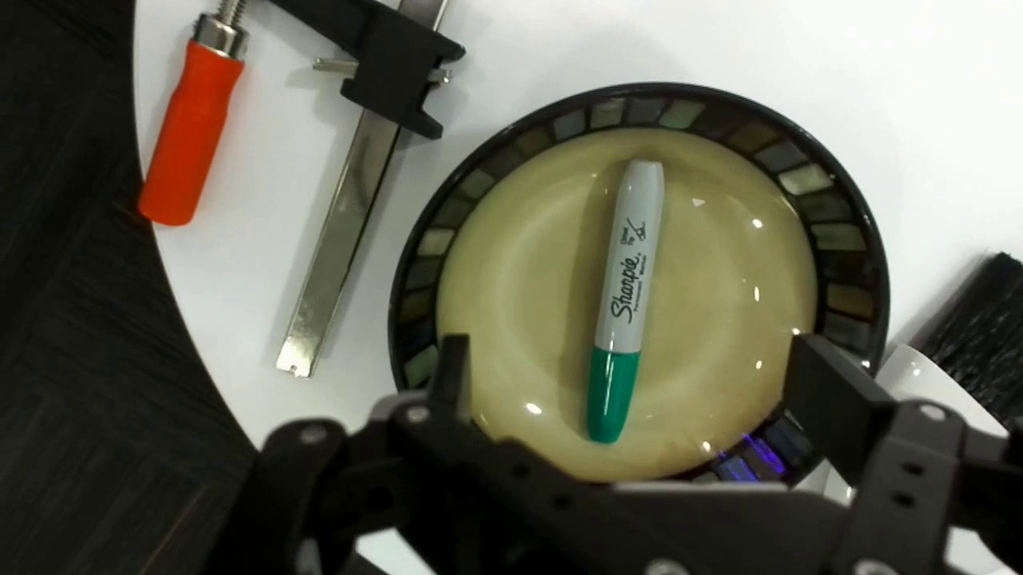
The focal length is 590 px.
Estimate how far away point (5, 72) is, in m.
0.91
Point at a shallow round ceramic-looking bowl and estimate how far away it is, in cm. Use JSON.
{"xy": [769, 268], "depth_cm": 26.4}
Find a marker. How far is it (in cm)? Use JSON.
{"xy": [641, 192], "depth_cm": 22.9}
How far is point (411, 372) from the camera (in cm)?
23.5
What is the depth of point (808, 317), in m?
0.26
